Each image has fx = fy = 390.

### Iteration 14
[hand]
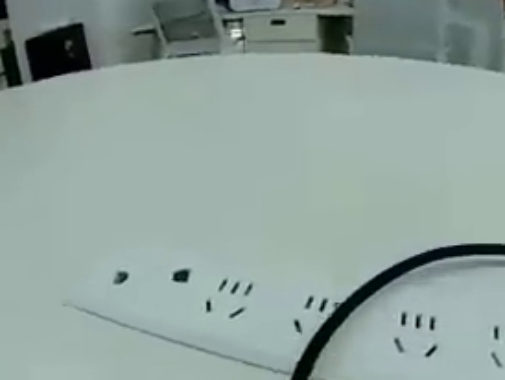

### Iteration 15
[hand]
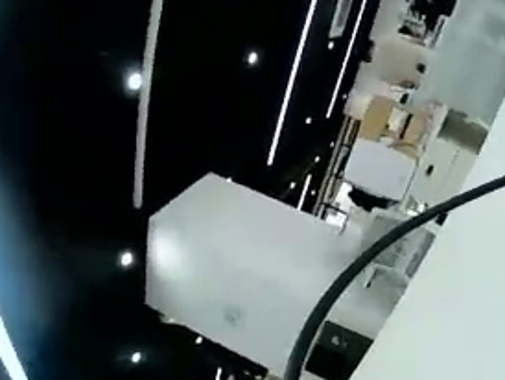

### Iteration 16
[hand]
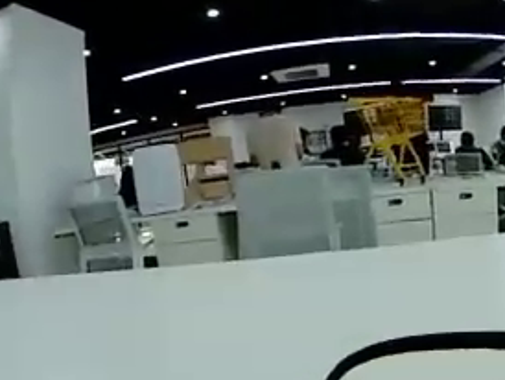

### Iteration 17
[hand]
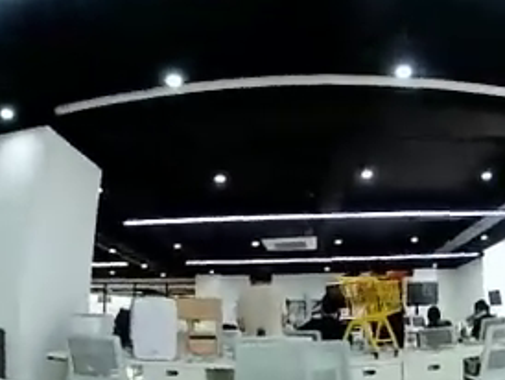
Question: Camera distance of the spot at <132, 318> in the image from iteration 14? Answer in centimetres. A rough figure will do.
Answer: It's 17 cm away.

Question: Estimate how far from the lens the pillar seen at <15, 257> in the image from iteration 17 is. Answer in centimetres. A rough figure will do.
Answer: I'd estimate 245 cm.

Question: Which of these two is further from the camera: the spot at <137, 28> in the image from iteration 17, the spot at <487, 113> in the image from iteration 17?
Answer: That's the spot at <487, 113> in the image from iteration 17.

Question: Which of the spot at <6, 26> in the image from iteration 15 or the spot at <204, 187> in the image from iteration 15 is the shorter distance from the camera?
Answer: That's the spot at <6, 26> in the image from iteration 15.

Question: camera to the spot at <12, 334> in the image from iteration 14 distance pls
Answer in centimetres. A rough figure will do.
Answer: Roughly 17 cm from the viewpoint.

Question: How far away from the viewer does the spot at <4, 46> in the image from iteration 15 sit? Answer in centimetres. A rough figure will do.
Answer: 177 cm, roughly.

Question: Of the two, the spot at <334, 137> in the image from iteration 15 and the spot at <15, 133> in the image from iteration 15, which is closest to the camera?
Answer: The spot at <15, 133> in the image from iteration 15.

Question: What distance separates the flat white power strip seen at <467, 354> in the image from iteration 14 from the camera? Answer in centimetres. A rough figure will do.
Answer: Close to 13 cm.

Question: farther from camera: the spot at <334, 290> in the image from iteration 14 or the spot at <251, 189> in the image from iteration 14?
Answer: Looks like the spot at <251, 189> in the image from iteration 14.

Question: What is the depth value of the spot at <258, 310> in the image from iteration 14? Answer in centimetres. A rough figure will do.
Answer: The camera is 17 cm from the spot at <258, 310> in the image from iteration 14.

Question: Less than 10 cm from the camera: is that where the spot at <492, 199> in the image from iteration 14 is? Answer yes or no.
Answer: no

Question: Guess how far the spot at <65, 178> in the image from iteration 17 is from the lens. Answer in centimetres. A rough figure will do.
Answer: 308 cm.

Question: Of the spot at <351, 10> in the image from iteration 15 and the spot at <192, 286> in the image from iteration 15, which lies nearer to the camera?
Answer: The spot at <192, 286> in the image from iteration 15 is closer to the camera.

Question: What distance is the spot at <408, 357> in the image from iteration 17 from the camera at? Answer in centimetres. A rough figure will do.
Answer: I'd say 205 cm.

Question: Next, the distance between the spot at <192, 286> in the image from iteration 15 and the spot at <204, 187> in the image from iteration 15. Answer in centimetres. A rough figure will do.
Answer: It comes to 96 cm.

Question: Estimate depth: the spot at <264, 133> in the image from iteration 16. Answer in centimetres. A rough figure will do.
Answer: It's roughly 307 cm from the lens.

